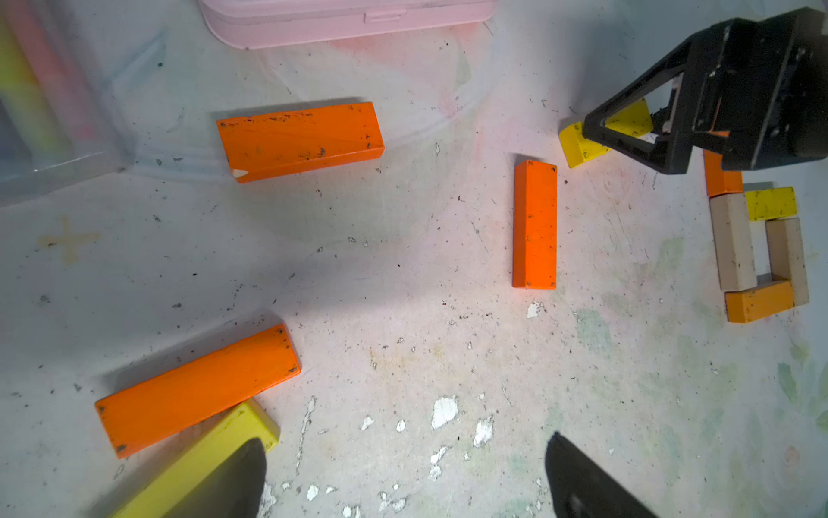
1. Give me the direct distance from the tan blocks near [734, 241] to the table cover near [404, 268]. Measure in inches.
Around 13.0 inches.
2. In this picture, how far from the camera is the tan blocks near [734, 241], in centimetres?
Around 27.9 centimetres.
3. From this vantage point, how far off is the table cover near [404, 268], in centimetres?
Around 19.5 centimetres.
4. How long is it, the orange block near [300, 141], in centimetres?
Around 8.7 centimetres.
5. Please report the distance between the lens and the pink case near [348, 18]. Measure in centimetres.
Around 17.1 centimetres.
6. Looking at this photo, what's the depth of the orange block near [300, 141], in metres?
Around 0.166 metres.
